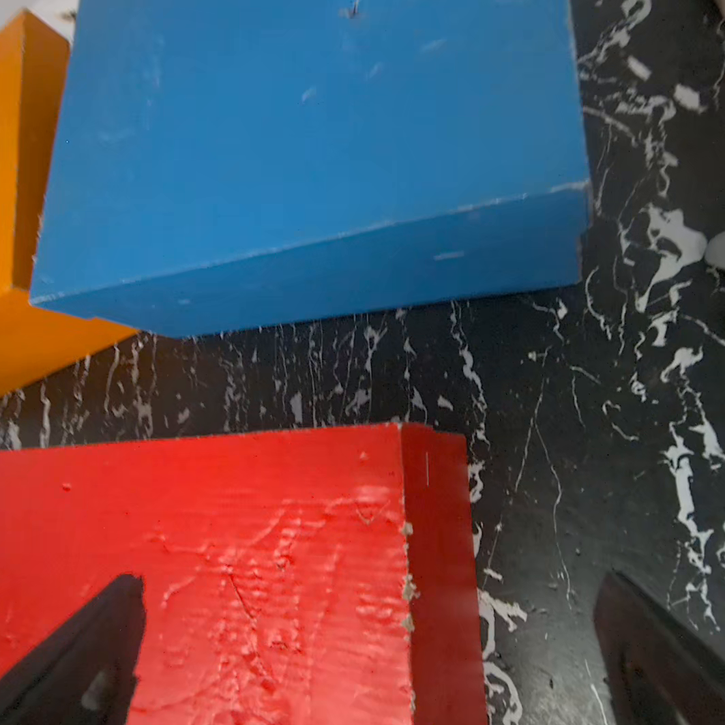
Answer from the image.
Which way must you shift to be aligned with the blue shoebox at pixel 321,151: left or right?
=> left
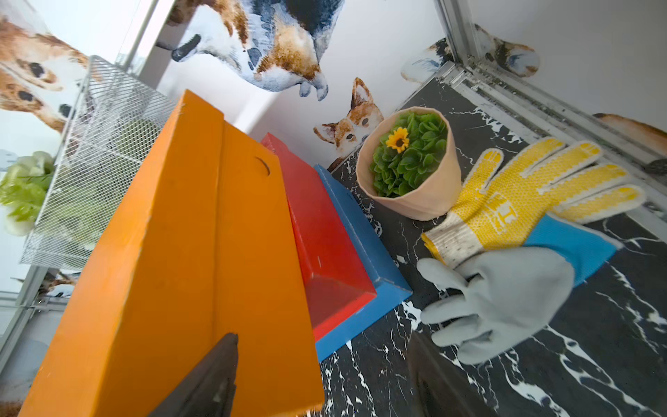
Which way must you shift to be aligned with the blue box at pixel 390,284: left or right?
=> right
